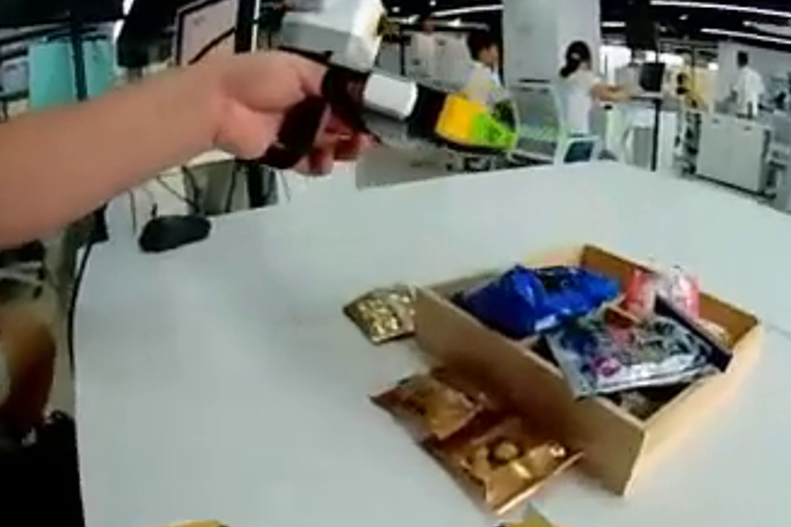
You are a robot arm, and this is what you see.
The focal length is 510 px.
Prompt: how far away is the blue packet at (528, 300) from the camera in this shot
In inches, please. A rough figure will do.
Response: The blue packet at (528, 300) is at a depth of 11 inches.

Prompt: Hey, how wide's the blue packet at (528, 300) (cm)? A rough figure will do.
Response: Measured across, the blue packet at (528, 300) comes to 4 centimeters.

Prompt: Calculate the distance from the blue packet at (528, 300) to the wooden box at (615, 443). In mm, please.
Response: Measured in 3D, the distance from the blue packet at (528, 300) to the wooden box at (615, 443) is 99 millimeters.

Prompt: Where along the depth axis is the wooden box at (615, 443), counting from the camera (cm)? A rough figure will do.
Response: The wooden box at (615, 443) lies at roughly 23 centimeters from the camera.

